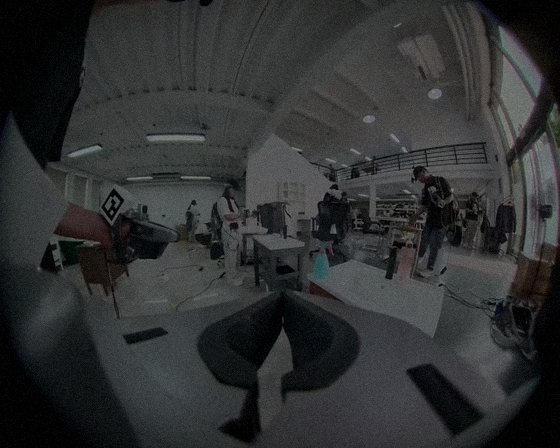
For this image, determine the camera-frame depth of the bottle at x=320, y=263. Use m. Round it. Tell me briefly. 0.7 m from the camera.
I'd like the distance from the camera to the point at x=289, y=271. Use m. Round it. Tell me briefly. Looks like 1.5 m.
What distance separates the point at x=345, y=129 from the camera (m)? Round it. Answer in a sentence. I'd estimate 6.4 m.
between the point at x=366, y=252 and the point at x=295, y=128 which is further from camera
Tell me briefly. Probably the point at x=295, y=128.
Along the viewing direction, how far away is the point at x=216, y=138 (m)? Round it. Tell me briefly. 2.7 m from the camera.
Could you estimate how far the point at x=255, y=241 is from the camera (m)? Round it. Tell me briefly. Approximately 1.8 m.
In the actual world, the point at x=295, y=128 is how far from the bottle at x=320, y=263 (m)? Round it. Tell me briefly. Roughly 8.0 m in a straight line.
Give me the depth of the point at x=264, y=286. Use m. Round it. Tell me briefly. Depth: 2.0 m.
